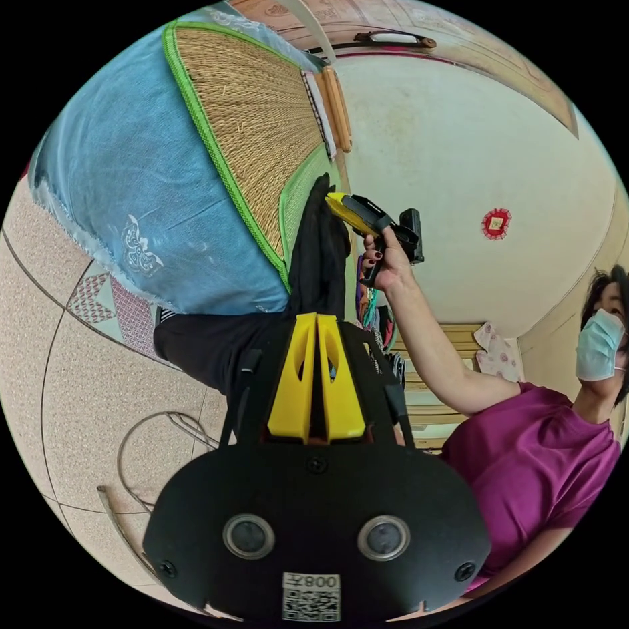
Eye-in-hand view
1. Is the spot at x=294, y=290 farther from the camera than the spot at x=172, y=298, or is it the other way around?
spot at x=172, y=298
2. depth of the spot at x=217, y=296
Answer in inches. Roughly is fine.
16
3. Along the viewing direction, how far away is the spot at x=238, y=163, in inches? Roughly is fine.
9
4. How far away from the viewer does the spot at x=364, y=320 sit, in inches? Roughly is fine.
84
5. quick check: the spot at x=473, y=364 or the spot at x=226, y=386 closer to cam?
spot at x=226, y=386
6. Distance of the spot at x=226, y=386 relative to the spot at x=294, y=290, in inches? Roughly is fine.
12
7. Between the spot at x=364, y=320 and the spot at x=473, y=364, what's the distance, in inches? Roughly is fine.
95
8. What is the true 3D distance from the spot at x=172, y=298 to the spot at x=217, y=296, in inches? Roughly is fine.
8
